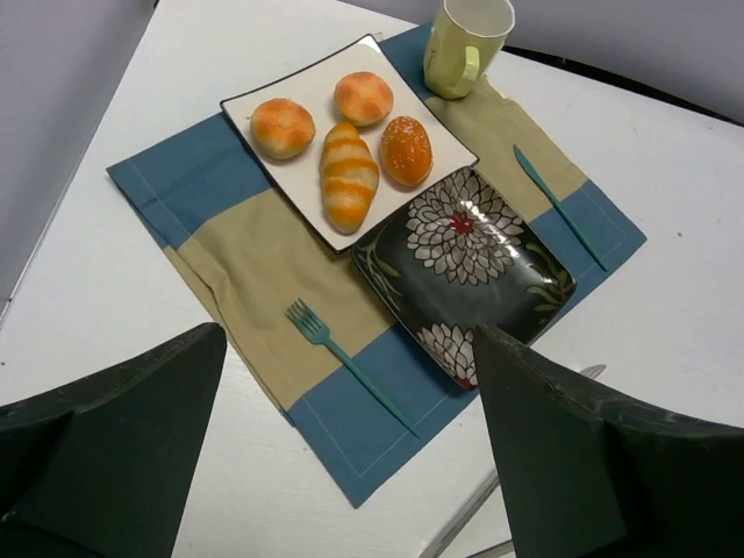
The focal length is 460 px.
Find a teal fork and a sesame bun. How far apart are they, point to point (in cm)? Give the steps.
Teal fork: pixel (310, 326), depth ≈ 45.4 cm
Sesame bun: pixel (283, 127), depth ≈ 47.0 cm
Difference across the image ≈ 20.6 cm
Depth difference = 47.0 − 45.4 = 1.6 cm
Distance = √(difference across the image² + depth difference²) = √(20.6² + 1.6²) = 20.7 cm
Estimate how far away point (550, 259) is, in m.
0.507
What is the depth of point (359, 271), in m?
0.475
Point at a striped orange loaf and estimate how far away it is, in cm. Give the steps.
Position in the image: (350, 171)
Edges: (321, 177), (378, 177)
Size in the image = 378 − 321 = 57 px
Physical size ≈ 6.0 cm
Depth = focal length × physical size / size in the image = 460 × 6.0 / 57 = 48.4 cm
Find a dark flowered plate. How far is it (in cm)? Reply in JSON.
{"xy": [453, 262], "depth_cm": 49.9}
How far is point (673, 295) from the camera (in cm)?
55.1
